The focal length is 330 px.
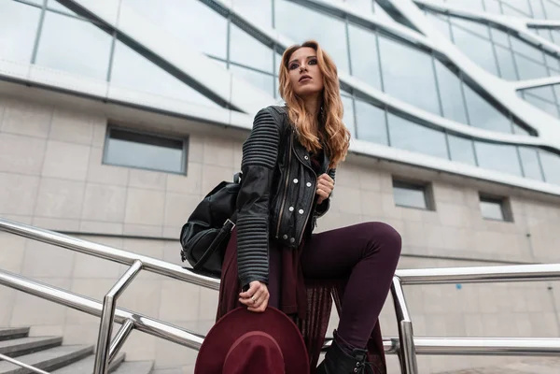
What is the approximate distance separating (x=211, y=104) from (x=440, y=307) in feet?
23.6

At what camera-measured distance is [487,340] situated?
118 centimetres

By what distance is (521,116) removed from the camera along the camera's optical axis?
1177 centimetres

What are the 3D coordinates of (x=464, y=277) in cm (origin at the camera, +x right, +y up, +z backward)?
(68, -33, -123)

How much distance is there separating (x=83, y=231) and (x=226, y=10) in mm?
5712

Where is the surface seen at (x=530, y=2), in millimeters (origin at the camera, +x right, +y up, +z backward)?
(11231, 8261, -15000)

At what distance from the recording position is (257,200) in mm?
1118

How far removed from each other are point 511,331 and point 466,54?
882 cm

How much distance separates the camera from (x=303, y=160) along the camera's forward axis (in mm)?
1279

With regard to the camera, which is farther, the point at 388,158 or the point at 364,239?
the point at 388,158

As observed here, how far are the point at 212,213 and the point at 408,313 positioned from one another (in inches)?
32.1

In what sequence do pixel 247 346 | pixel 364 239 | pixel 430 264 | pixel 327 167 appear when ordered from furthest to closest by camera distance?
pixel 430 264 > pixel 327 167 > pixel 364 239 > pixel 247 346

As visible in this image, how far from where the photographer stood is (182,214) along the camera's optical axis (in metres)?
6.21

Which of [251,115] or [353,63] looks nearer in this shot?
[251,115]

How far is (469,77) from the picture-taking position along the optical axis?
36.6 ft

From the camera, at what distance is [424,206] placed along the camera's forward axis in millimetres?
9188

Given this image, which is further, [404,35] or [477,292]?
[404,35]

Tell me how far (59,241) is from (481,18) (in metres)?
15.4

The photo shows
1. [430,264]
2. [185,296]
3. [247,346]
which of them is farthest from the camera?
[430,264]

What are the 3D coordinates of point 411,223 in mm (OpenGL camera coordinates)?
(3293, -926, -8406)

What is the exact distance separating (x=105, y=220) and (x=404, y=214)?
6.69m

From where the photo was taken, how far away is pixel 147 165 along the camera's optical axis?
641 cm

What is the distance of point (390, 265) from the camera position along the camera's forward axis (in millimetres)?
1084
